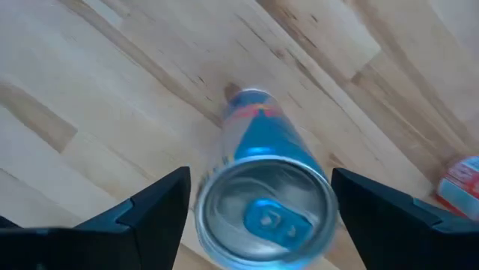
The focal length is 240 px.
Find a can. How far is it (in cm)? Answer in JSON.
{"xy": [266, 205], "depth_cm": 9.0}
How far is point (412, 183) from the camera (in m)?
0.237
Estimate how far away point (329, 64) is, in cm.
20.1
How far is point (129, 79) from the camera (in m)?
0.204
